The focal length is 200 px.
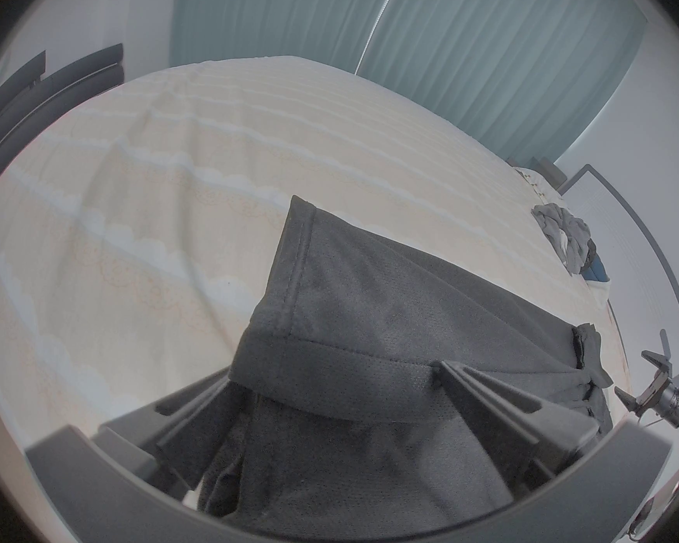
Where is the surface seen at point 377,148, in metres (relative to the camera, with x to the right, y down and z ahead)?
(0.048, -0.160, 0.235)

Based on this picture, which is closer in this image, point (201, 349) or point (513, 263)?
point (201, 349)

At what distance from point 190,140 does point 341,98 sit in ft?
1.137

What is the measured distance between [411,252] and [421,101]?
1.525m

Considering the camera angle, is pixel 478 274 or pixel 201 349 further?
pixel 478 274

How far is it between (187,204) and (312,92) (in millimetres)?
367

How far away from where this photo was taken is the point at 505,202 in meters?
0.354

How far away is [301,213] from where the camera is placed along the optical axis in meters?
0.127

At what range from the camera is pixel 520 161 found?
1.142 meters

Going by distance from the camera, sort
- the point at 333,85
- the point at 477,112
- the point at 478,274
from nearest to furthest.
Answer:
the point at 478,274, the point at 333,85, the point at 477,112

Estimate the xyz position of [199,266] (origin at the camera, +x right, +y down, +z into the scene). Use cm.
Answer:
(-7.3, -0.3, 9.2)

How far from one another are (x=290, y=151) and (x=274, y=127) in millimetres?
53

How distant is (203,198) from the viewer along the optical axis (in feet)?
0.370

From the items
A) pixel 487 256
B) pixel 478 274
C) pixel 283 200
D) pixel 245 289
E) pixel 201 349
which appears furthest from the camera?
pixel 487 256

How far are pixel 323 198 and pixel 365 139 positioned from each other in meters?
0.160

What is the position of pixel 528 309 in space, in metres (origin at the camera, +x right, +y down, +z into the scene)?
(0.205, 0.042, 0.166)

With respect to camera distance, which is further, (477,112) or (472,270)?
(477,112)

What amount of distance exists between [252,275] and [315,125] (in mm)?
220

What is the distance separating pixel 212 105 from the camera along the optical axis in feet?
0.588

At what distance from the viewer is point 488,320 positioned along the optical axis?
14.0 cm

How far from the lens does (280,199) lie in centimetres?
13.3

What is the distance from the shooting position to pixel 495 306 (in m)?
0.151

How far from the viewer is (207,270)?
93mm
